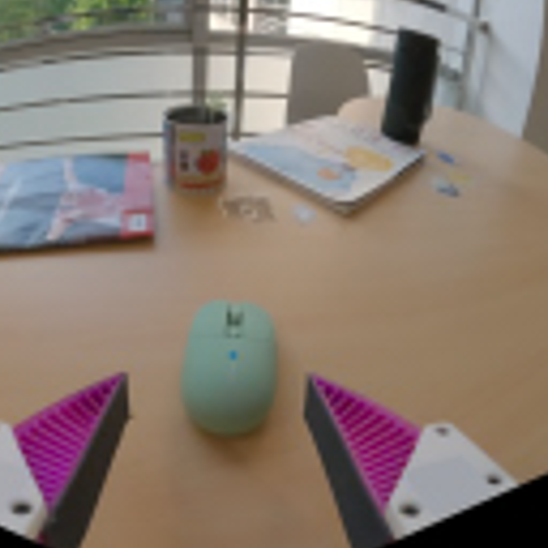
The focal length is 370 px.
The camera sees the surface at [44, 331] at a depth of 239 millimeters.
The surface at [340, 271] and the surface at [151, 194] are 216 millimeters apart.
From the lens, the surface at [151, 194] is about 386 millimeters away.
The estimated distance from the surface at [494, 139] to the surface at [344, 366] is 886 millimeters.
The estimated depth of the surface at [340, 271] from the camera is 340 millimeters.
The surface at [524, 280] is at a depth of 371 millimeters.
Of the surface at [194, 494] and the surface at [494, 139], nearest the camera position is the surface at [194, 494].
Seen from the camera, the surface at [344, 366] lies at a depth of 262 millimeters.
